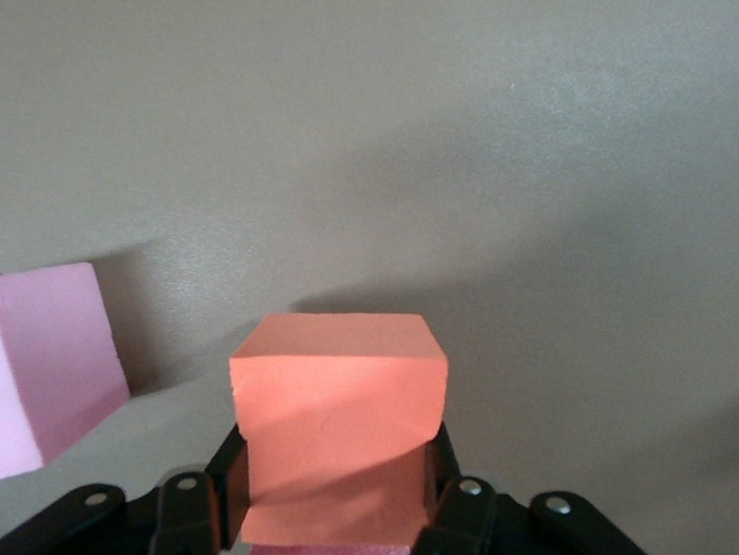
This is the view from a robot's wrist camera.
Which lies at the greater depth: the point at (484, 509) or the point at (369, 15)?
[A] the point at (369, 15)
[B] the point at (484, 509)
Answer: A
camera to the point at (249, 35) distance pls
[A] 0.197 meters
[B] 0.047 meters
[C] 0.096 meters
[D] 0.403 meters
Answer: A
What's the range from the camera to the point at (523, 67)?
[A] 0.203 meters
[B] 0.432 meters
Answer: A
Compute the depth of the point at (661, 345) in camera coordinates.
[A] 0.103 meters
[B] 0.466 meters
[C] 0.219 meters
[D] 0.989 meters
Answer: C
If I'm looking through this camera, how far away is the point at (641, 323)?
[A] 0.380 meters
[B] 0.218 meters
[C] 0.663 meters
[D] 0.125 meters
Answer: B
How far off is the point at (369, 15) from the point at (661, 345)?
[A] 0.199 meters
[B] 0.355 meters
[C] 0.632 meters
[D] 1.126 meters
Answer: A
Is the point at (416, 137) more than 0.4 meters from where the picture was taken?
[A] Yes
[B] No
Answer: B
